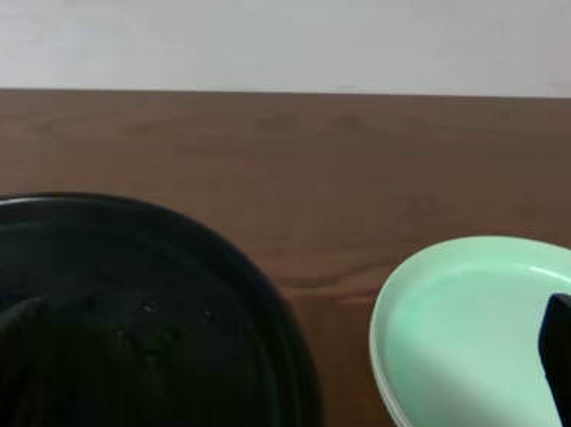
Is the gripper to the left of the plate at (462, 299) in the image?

Yes

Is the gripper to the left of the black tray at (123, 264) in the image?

No

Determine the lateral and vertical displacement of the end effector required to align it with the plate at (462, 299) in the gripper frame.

11.2 centimeters right, 14.3 centimeters down

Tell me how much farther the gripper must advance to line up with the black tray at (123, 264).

20.4 centimeters

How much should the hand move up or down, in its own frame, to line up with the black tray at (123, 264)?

13.5 centimeters down

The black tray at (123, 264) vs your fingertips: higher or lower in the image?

Higher

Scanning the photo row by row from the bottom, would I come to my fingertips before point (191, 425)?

No

